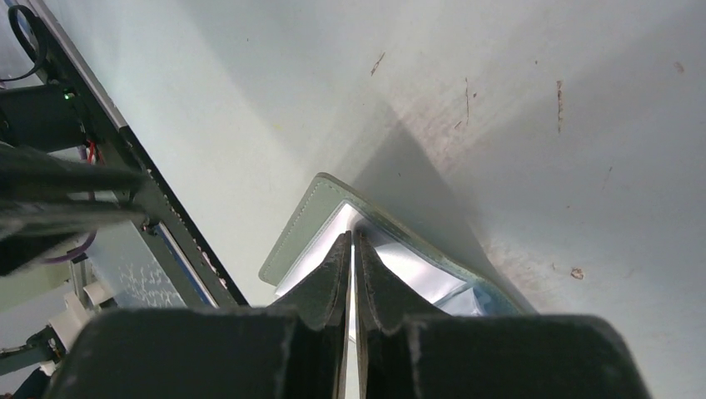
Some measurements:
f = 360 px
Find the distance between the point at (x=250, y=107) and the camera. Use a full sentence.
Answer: The distance between the lens and the point at (x=250, y=107) is 7.9 in.
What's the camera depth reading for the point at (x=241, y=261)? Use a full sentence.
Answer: The point at (x=241, y=261) sits 11.1 in from the camera.
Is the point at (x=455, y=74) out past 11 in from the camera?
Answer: No
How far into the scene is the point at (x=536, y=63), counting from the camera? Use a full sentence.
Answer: From where the picture was taken, the point at (x=536, y=63) is about 4.2 in away.
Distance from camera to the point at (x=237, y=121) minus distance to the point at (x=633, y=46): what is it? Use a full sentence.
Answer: Behind the point at (x=633, y=46), at a greater camera distance, sits the point at (x=237, y=121), by 4.8 in.
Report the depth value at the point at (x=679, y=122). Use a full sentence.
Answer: The camera sees the point at (x=679, y=122) at a depth of 3.6 in.
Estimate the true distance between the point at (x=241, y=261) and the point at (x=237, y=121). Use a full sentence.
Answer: Measured in 3D, the distance from the point at (x=241, y=261) to the point at (x=237, y=121) is 4.7 in.
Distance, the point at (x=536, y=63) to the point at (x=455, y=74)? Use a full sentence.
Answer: A string stretched from the point at (x=536, y=63) to the point at (x=455, y=74) would measure 1.0 in.
